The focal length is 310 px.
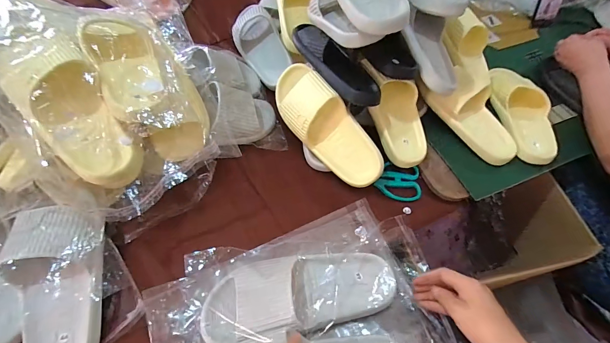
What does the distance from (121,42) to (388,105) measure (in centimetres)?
47.1

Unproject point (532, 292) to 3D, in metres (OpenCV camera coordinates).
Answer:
(0.689, 0.367, 0.971)

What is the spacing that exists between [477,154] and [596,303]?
1.513ft

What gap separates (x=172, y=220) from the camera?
0.510 m

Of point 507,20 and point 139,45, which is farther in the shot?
point 507,20

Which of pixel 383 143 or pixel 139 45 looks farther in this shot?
pixel 383 143

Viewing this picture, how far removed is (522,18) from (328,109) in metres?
0.778

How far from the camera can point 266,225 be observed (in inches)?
22.47

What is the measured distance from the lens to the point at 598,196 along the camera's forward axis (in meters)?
0.724

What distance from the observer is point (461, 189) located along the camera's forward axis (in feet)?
1.916

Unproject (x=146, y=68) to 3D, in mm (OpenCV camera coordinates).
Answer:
(-244, -159, 465)

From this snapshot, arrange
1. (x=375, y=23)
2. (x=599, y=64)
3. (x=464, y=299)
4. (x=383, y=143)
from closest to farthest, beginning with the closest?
(x=464, y=299) < (x=375, y=23) < (x=383, y=143) < (x=599, y=64)

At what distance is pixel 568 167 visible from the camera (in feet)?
2.540

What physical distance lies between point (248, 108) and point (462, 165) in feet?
1.519

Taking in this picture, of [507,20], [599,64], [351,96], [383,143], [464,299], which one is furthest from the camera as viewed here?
[507,20]

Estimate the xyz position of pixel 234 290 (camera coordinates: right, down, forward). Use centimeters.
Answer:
(-10.3, 17.2, 44.8)

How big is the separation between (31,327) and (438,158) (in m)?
0.706

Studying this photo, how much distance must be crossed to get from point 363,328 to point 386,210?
0.211 metres

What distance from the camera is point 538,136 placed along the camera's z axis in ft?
2.145

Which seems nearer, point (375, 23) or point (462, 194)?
point (375, 23)

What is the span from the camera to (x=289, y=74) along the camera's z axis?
23.58 inches

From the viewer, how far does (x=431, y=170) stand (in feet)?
2.016

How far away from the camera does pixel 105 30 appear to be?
457 millimetres
